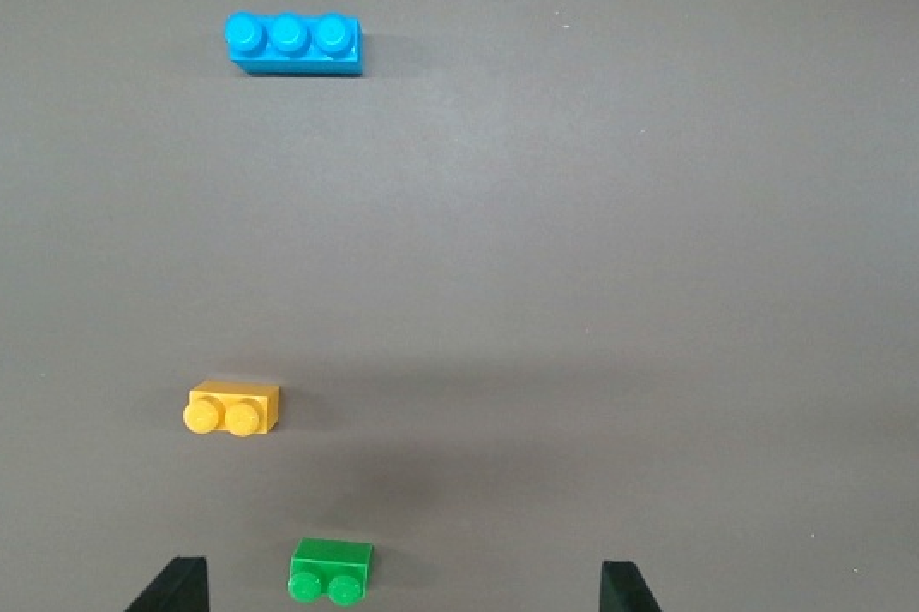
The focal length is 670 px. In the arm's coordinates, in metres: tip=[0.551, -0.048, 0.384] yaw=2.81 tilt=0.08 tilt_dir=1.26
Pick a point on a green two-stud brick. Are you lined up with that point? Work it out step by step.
Green two-stud brick: pixel (328, 566)
Where the gripper would land: (436, 321)
Offset right in the picture ≈ -0.093 m
Offset up in the picture ≈ -0.195 m
Picture right, in the arm's axes = (cos(yaw), sin(yaw)) = (cos(2.81), sin(2.81)) = (-0.946, 0.326)
Picture up, in the arm's axes = (-sin(yaw), cos(yaw)) = (-0.326, -0.946)
Move = offset right · picture right + offset up · picture up = -0.093 · (-0.946, 0.326) + (-0.195) · (-0.326, -0.946) = (0.152, 0.154) m
New position = tip + move = (0.551, -0.048) + (0.152, 0.154) = (0.703, 0.106) m
Length of the move = √(0.152² + 0.154²) = 0.216 m
Lined up (within 0.02 m)? 0.216 ≥ 0.02, so no
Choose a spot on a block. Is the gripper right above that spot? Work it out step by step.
Block: pixel (266, 43)
Where the gripper would land: (436, 321)
Offset right in the picture ≈ -0.117 m
Offset up in the picture ≈ 0.211 m
Picture right, in the arm's axes = (cos(yaw), sin(yaw)) = (cos(2.81), sin(2.81)) = (-0.946, 0.326)
Picture up, in the arm's axes = (-sin(yaw), cos(yaw)) = (-0.326, -0.946)
Move = offset right · picture right + offset up · picture up = -0.117 · (-0.946, 0.326) + 0.211 · (-0.326, -0.946) = (0.042, -0.238) m
New position = tip + move = (0.551, -0.048) + (0.042, -0.238) = (0.593, -0.286) m
Length of the move = √(0.042² + (-0.238)²) = 0.242 m
Lined up (within 0.02 m)? 0.242 ≥ 0.02, so no
